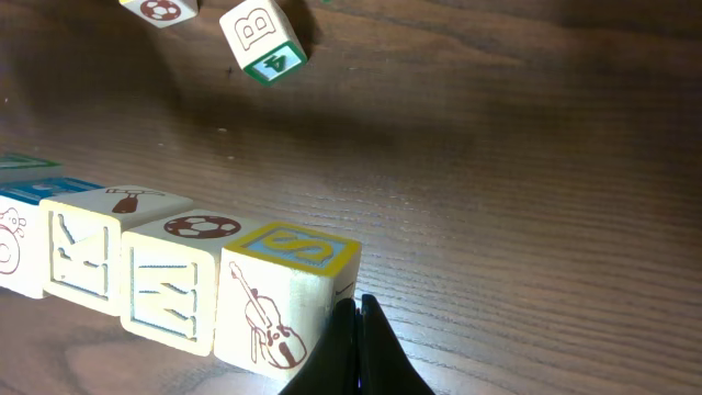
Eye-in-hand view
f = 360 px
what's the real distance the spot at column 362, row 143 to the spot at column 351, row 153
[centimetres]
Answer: around 0.8 centimetres
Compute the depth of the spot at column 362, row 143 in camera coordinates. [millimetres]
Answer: around 194 millimetres
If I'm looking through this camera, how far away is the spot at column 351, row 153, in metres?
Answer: around 0.195 metres
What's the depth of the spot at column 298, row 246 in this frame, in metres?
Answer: around 0.094 metres
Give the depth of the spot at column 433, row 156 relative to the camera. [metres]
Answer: around 0.186 metres
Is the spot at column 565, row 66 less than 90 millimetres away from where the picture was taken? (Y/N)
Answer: N
